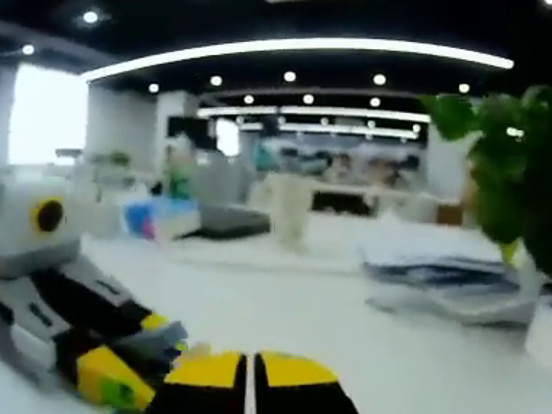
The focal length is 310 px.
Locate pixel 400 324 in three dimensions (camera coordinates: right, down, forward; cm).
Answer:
(12.1, 11.1, 26.3)

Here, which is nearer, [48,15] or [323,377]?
[323,377]

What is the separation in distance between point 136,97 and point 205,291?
616.8cm

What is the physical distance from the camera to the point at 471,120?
0.271 meters

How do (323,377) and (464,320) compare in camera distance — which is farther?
(464,320)

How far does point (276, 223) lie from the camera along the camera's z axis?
524 mm

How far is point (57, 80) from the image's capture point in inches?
148.30

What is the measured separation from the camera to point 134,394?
4.65 inches

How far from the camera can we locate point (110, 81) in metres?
4.791

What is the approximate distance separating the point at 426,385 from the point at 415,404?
24 millimetres

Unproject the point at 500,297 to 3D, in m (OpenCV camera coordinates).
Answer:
(0.282, 0.109, 0.296)

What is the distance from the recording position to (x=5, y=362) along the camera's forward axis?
0.128 metres

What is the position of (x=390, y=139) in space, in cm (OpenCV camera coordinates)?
(204.0, -118.5, 512.0)

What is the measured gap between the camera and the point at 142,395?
119 millimetres

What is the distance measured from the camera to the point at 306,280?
0.379 metres

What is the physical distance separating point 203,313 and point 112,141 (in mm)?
5691

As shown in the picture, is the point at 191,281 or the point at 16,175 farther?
the point at 191,281

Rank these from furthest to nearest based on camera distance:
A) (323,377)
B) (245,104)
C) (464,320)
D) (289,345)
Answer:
(245,104)
(464,320)
(289,345)
(323,377)

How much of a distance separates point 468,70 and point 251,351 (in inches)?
215.67

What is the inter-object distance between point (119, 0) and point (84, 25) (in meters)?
0.838

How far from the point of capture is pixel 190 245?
50.4cm

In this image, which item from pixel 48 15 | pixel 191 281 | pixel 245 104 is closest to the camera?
pixel 191 281

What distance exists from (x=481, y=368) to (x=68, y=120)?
5.492 meters
